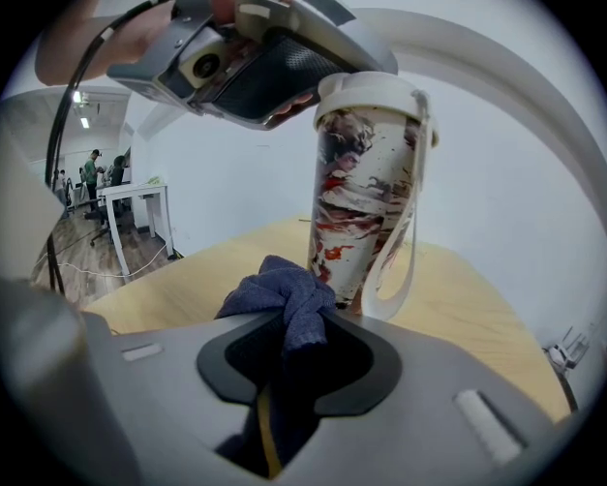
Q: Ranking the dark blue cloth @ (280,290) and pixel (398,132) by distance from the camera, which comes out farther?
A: The dark blue cloth @ (280,290)
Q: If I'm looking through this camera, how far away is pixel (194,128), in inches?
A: 27.5 in
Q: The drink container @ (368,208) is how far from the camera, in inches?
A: 3.0 in
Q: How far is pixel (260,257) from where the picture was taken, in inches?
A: 9.5 in
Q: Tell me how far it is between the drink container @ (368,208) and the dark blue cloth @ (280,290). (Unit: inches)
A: 3.2 in
